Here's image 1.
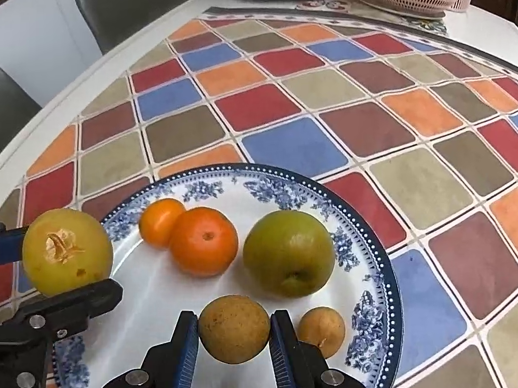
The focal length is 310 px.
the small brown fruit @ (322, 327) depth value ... 142 mm
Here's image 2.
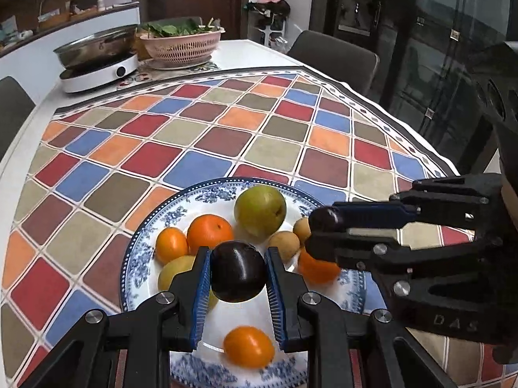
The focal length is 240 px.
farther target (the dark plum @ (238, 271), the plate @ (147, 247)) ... the plate
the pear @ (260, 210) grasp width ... 46 mm
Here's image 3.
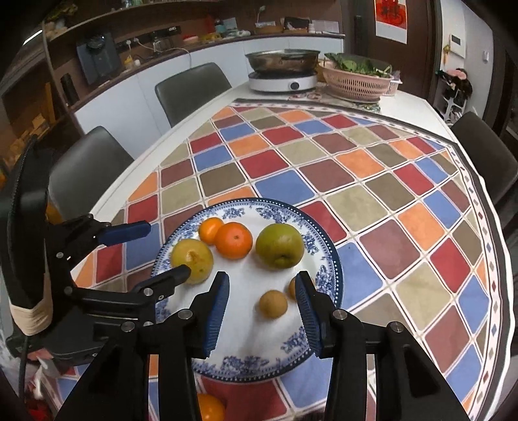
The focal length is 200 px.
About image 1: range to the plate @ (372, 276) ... 163 mm
